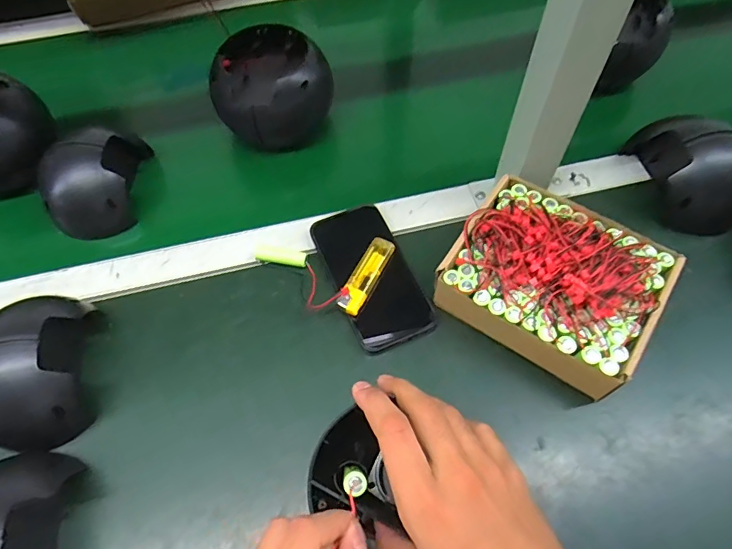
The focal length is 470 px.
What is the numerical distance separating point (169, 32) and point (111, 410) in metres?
0.576

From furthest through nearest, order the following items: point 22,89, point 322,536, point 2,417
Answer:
point 22,89, point 2,417, point 322,536

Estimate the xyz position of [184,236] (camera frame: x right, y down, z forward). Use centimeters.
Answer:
(-22.9, -4.8, 59.3)

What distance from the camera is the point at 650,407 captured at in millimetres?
384

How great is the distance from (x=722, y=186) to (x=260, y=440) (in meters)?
0.475

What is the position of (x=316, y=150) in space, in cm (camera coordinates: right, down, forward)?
(-6.3, -16.0, 60.1)

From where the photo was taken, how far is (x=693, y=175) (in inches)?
17.17

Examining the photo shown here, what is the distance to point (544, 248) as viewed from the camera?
37.9cm

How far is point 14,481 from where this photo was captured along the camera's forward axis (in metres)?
0.337

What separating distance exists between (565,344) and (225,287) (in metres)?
0.298

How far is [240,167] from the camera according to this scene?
599 mm

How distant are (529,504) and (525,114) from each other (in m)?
0.309

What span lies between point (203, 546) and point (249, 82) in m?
0.430

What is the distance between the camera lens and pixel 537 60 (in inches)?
14.59

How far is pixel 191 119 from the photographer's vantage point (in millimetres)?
734

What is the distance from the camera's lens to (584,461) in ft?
1.184

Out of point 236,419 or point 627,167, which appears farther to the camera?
point 627,167

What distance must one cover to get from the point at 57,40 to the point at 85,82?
59mm

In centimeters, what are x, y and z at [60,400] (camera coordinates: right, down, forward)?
(-23.5, 9.6, 36.0)

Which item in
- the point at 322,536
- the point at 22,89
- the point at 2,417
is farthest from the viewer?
the point at 22,89

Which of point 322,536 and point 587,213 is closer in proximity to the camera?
point 322,536

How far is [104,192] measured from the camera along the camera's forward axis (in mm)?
467

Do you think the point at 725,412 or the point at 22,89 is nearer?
the point at 725,412
